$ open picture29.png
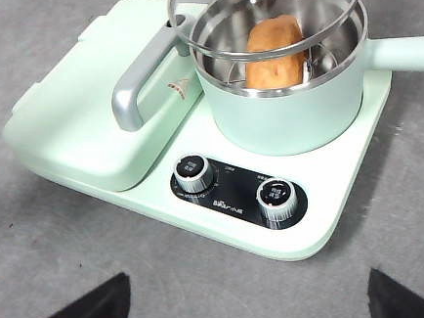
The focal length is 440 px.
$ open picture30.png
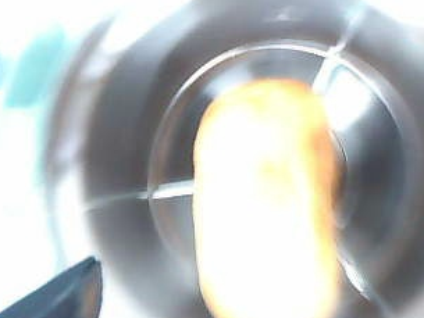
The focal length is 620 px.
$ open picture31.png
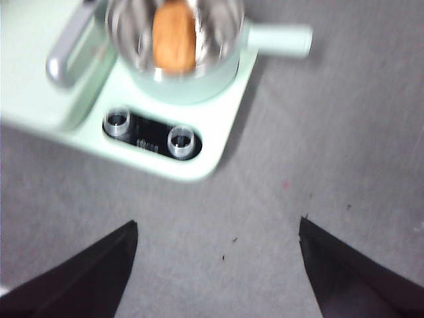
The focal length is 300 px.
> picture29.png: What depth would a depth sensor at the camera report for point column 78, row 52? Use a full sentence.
From where the picture was taken, point column 78, row 52 is about 20.9 inches away.
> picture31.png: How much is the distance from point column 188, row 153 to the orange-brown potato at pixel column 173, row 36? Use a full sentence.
The actual distance between point column 188, row 153 and the orange-brown potato at pixel column 173, row 36 is close to 5.4 inches.
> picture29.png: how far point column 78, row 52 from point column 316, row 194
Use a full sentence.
The Euclidean distance from point column 78, row 52 to point column 316, row 194 measures 12.8 inches.
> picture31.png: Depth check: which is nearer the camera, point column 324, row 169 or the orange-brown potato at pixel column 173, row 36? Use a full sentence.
Of the two, point column 324, row 169 and the orange-brown potato at pixel column 173, row 36, the one nearest the camera is the orange-brown potato at pixel column 173, row 36.
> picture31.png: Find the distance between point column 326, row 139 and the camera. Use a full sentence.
The distance between the lens and point column 326, row 139 is 17.6 inches.
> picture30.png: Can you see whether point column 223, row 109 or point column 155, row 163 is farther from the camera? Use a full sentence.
Out of point column 223, row 109 and point column 155, row 163, the one further from the camera is point column 155, row 163.
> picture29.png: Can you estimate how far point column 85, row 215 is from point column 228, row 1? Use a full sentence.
Between point column 228, row 1 and point column 85, row 215, the distance is 10.7 inches.
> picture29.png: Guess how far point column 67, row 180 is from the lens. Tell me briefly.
Point column 67, row 180 is at a depth of 18.1 inches.
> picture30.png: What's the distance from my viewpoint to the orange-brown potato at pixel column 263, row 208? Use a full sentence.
The orange-brown potato at pixel column 263, row 208 sits 8.5 inches from the camera.
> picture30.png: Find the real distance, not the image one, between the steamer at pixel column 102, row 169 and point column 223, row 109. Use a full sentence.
The actual distance between the steamer at pixel column 102, row 169 and point column 223, row 109 is close to 2.3 inches.
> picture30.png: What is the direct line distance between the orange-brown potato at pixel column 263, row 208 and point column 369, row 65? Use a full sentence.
The segment joining the orange-brown potato at pixel column 263, row 208 and point column 369, row 65 has a length of 3.1 inches.
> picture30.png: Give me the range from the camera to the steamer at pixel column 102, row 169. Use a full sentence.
The steamer at pixel column 102, row 169 is at a depth of 9.6 inches.
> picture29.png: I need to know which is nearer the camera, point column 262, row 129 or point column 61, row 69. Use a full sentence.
Of point column 262, row 129 and point column 61, row 69, the lower depth value goes to point column 262, row 129.
